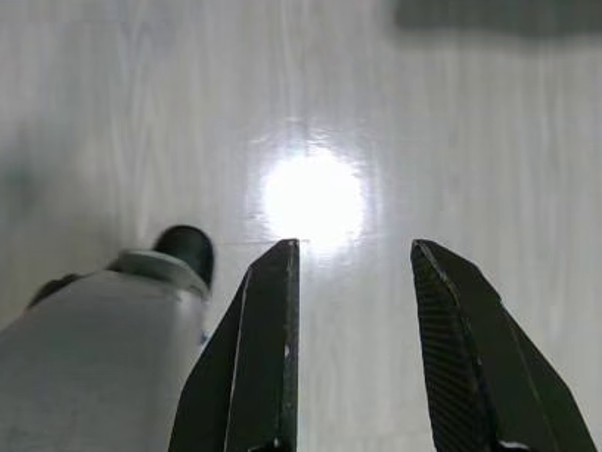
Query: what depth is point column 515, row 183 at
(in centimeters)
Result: Approximately 67.0 cm
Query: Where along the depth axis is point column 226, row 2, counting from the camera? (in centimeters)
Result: Approximately 60.6 cm
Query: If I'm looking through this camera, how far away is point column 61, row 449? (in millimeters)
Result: Approximately 123 mm
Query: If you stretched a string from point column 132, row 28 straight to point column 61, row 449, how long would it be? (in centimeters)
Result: Approximately 55.1 cm
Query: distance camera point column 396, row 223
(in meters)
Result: Approximately 0.652 m
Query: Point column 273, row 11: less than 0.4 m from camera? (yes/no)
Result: No
